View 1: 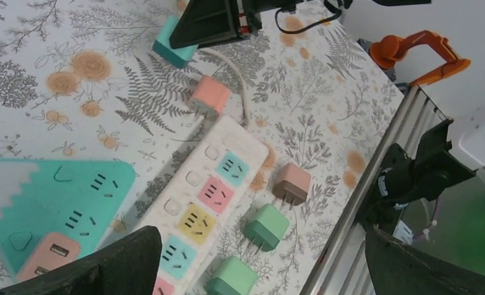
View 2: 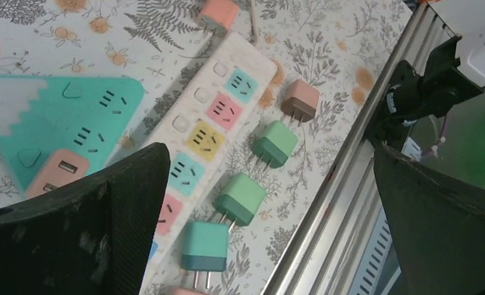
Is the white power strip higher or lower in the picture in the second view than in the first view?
Higher.
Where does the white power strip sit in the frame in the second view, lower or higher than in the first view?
Higher.
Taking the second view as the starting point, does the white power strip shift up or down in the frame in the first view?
Down.
